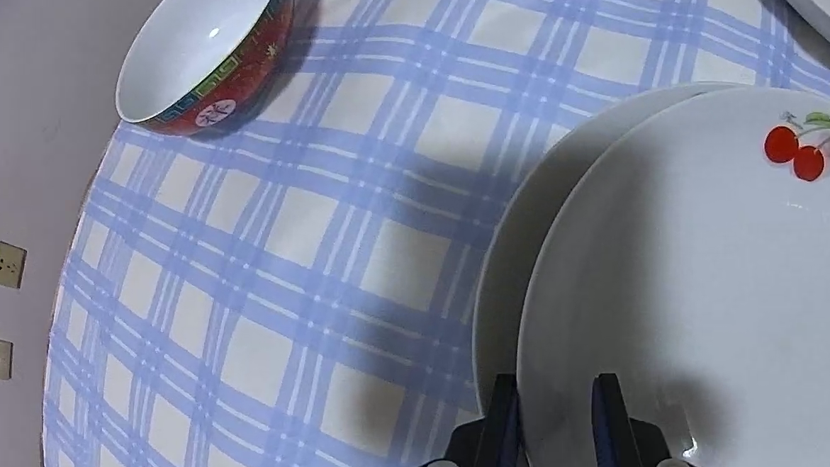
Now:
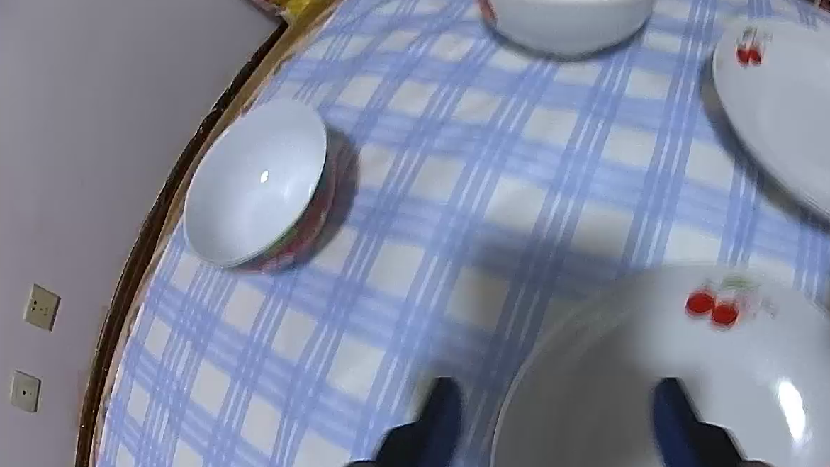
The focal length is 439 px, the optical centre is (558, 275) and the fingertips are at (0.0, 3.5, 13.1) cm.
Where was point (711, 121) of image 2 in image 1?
out of view
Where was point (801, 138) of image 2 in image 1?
out of view
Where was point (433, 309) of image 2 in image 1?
[401, 144]
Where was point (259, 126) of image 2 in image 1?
out of view
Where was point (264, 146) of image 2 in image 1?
out of view
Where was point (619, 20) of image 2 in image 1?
out of view
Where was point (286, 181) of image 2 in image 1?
[234, 21]
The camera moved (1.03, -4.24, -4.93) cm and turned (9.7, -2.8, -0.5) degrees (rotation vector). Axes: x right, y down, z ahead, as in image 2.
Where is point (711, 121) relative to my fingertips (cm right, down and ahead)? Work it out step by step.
Match in image 1: out of view, so can't triangulate
Depth ≈ 25.6 cm
Right of the camera ≈ 9.8 cm
Down from the camera ≈ -9.9 cm
Offset = (right, down, depth) - fingertips = (9.8, -9.9, 25.6) - (0.0, 3.5, 13.1) = (9.8, -13.4, 12.5) cm
If I closed now, would that point be between the fingertips? no
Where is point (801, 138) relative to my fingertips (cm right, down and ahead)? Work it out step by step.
Match in image 1: out of view, so can't triangulate
Depth ≈ 25.6 cm
Right of the camera ≈ 16.6 cm
Down from the camera ≈ -9.4 cm
Offset = (right, down, depth) - fingertips = (16.6, -9.4, 25.6) - (0.0, 3.5, 13.1) = (16.6, -12.9, 12.5) cm
If I closed now, would that point be between the fingertips? no
